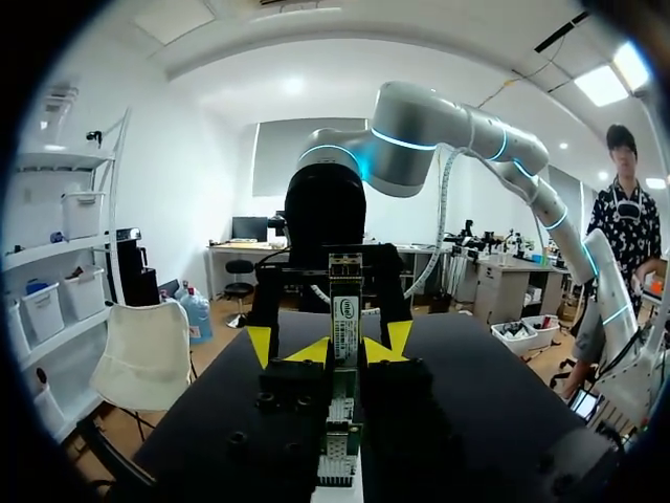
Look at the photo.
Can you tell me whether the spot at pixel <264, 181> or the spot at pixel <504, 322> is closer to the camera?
the spot at pixel <504, 322>
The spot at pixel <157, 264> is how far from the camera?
1.57 m
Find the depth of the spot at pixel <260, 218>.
2.98 m
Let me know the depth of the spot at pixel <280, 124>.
2.77 m
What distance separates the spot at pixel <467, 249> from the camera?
2.07 m
